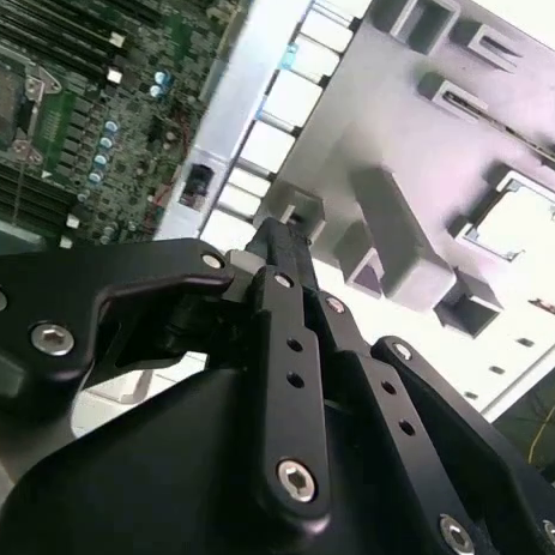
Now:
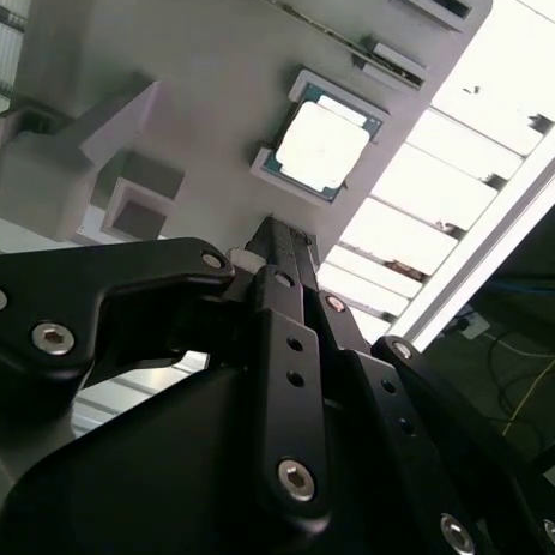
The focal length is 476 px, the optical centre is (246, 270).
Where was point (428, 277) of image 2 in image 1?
out of view
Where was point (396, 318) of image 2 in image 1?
[533, 344]
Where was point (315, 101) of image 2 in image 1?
[515, 191]
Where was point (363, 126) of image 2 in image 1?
[549, 209]
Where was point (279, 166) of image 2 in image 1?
[477, 235]
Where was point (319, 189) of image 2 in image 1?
[503, 252]
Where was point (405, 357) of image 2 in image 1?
on the gripper
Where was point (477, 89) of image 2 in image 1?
out of view
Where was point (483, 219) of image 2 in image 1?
out of view
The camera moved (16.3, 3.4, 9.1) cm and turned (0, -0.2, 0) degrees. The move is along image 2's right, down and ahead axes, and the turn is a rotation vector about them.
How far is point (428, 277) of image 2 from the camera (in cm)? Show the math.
Match in image 1: out of view, so can't triangulate
Depth ≈ 33.6 cm
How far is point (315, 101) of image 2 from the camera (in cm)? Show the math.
Match in image 1: (515, 191)
Lens distortion: small
Corrected for the turn = (515, 191) rotated by (0, 0.2, 0) degrees = (517, 191)
Parallax in x = 517 - 315 = 202 px
Pixels from centre = 517 - 246 = 271 px
Depth = (focal length * move right - pixels from centre * move ahead) / parallax = (476 * 16.3 - 271 * 9.1) / 202 = (7758.8 - 2466.1) / 202 = 5292.7 / 202 = 26.2 cm
